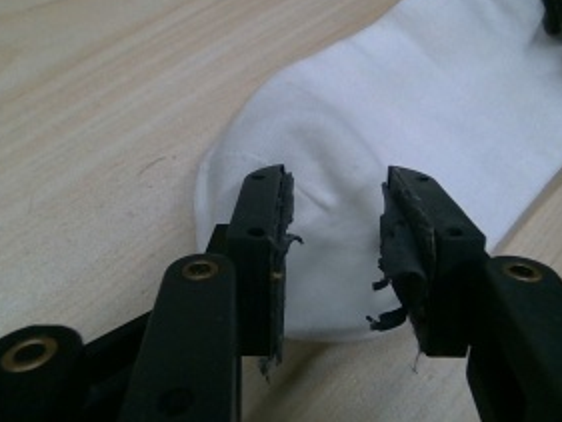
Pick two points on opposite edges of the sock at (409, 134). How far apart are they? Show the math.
Physical size ≈ 8.1 cm
Endpoints: (332, 46), (500, 238)
Size in pixels = √((500 - 332)² + (238 - 46)²) = 255 px
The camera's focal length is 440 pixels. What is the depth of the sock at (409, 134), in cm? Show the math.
Depth = focal length × physical size / size in pixels = 440 × 8.1 / 255 = 14.0 cm
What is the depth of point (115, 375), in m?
0.06
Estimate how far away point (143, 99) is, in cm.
13.4
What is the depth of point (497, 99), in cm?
15.8
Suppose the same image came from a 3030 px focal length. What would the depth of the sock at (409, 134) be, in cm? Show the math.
Depth = focal length × physical size / size in pixels = 3030 × 8.1 / 255 = 96.2 cm
